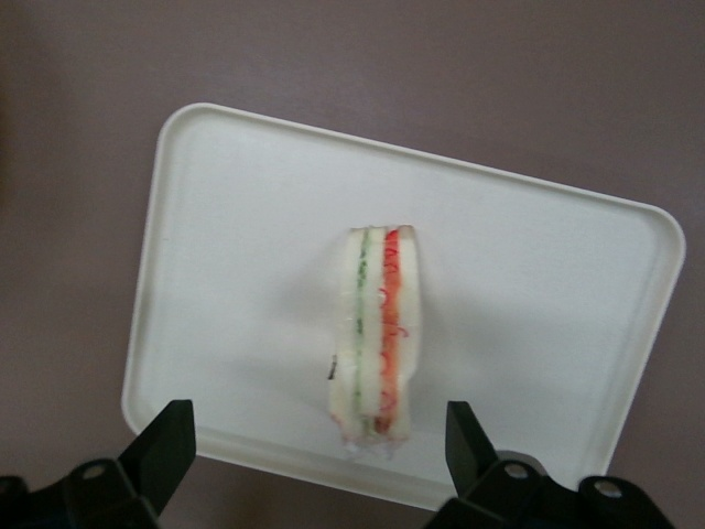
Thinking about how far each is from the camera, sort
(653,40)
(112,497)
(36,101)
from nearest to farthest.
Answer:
(112,497)
(653,40)
(36,101)

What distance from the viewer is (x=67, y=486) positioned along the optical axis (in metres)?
0.100

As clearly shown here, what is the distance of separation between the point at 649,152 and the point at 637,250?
69 mm

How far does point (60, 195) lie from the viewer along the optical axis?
12.72 inches

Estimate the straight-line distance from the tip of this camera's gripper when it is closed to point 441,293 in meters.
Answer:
0.177

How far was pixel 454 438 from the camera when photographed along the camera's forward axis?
135 millimetres

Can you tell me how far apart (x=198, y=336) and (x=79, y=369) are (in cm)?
10.5

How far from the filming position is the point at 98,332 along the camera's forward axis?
33.9cm

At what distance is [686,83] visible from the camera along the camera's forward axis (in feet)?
0.949

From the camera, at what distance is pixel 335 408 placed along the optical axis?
25.3 cm

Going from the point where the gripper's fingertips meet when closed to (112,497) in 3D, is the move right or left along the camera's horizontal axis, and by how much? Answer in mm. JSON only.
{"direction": "left", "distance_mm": 42}

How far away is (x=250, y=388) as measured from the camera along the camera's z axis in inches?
13.35

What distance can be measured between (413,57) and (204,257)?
20.9 cm

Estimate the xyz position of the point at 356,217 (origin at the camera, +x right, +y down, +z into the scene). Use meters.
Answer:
(0.001, -0.039, 0.314)

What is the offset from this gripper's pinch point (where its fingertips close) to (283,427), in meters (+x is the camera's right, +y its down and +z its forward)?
(-0.046, 0.074, 0.180)

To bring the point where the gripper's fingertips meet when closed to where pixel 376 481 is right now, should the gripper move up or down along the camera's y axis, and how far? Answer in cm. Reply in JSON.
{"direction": "down", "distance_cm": 11.9}

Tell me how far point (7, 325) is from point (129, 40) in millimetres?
243

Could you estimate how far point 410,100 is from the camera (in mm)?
300

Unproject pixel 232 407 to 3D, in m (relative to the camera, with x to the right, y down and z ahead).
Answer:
(-0.099, 0.110, 0.342)

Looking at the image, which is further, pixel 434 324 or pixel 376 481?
pixel 376 481

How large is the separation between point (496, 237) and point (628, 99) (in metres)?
0.128

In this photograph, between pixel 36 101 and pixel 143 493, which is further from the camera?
pixel 36 101

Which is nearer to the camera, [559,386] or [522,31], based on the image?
[522,31]

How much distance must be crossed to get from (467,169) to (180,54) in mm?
221

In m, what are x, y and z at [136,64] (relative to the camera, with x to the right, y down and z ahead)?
(-0.158, -0.148, 0.305)

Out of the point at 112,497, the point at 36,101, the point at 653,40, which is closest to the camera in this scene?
the point at 112,497

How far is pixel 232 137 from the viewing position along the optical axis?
0.309 meters
